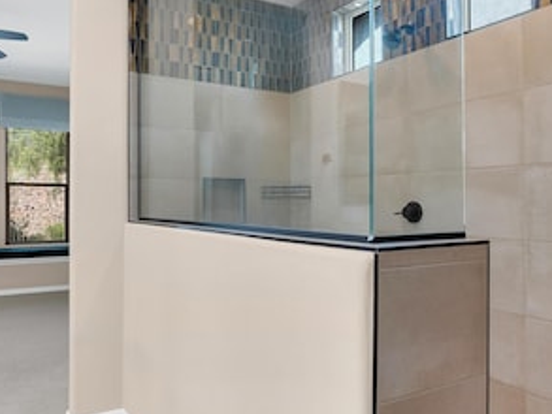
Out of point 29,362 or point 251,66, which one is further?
point 29,362

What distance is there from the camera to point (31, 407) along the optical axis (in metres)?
3.06

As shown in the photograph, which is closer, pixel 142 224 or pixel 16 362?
pixel 142 224

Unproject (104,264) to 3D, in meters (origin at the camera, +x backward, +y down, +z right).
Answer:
(-2.81, 0.32, -0.96)

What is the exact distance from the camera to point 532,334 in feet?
7.58

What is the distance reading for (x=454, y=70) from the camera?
1.52 metres

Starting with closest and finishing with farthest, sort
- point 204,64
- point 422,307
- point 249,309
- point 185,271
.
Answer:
point 422,307, point 249,309, point 185,271, point 204,64

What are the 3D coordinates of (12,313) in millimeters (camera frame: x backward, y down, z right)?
(-5639, 1187, -2948)

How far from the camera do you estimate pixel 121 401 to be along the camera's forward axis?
2.87m

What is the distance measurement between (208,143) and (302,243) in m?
1.21

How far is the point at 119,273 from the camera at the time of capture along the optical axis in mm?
2860

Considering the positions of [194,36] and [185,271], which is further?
[194,36]

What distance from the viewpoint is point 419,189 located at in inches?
56.0

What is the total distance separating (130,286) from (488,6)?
93.8 inches

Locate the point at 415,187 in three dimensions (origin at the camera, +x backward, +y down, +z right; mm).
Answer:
(-1418, -56, 390)

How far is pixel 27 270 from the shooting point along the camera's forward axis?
684 cm

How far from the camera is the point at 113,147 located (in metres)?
2.84

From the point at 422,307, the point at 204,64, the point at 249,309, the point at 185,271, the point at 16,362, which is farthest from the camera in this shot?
the point at 16,362

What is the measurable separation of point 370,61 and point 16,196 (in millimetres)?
6984

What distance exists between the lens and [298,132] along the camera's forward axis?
2.13 meters

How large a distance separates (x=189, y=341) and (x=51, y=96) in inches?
235

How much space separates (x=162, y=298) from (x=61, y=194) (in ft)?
19.1

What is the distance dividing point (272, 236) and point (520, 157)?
139cm
